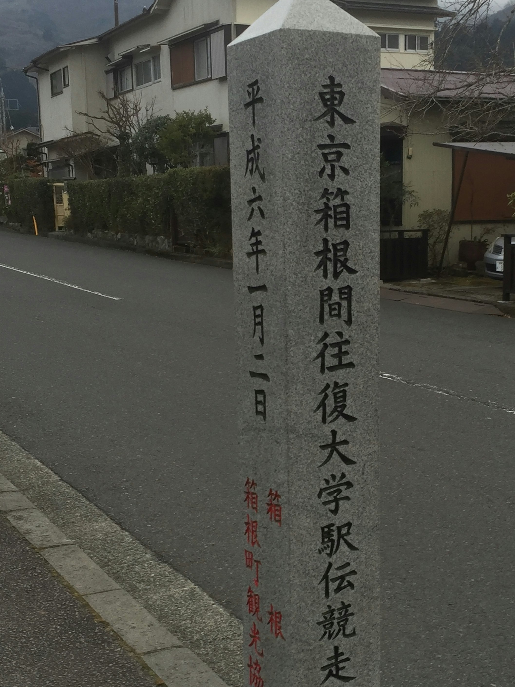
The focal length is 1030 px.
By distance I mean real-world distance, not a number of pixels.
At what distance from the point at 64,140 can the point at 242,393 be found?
4113cm

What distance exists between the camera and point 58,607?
4.49 metres

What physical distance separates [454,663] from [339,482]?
2.02m

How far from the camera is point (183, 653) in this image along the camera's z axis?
158 inches

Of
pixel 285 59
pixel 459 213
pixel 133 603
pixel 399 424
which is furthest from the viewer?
pixel 459 213

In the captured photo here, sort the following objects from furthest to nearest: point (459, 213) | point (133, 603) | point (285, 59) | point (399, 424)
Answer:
point (459, 213), point (399, 424), point (133, 603), point (285, 59)

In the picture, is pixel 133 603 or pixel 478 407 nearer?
pixel 133 603

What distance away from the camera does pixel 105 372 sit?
1021cm

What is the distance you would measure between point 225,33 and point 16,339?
20.1m

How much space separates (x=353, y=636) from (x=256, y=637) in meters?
0.23

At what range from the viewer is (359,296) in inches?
84.4

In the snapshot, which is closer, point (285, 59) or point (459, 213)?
point (285, 59)

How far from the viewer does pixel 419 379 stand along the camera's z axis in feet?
31.9

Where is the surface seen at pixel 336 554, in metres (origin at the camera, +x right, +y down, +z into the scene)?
(0.17, 0.45, 2.18)

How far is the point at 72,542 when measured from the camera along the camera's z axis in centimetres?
533

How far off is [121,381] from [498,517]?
5.01 m

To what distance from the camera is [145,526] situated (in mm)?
5613

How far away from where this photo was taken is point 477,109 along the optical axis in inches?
736

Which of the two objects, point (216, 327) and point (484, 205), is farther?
point (484, 205)

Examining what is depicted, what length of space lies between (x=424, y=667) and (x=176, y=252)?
23.8 m

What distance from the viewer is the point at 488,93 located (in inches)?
745

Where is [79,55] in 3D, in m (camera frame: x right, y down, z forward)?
(-6.82, -11.02, 40.71)

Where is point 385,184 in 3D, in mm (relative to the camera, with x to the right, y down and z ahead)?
(2615, -3219, 20960)
